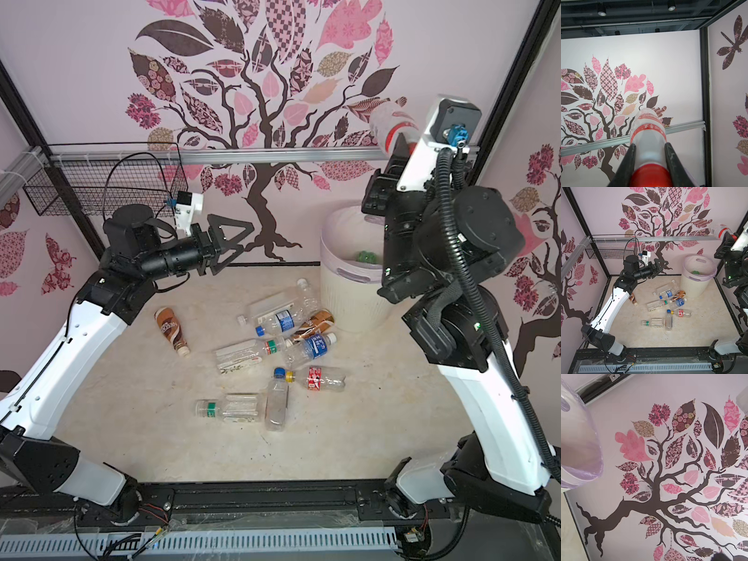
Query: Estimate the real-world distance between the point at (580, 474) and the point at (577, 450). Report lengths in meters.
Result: 0.186
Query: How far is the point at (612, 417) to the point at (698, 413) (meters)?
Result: 0.341
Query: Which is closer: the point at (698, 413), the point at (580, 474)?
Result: point at (580, 474)
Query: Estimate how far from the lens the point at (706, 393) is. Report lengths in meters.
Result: 0.691
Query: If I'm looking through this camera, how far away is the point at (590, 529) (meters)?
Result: 0.794
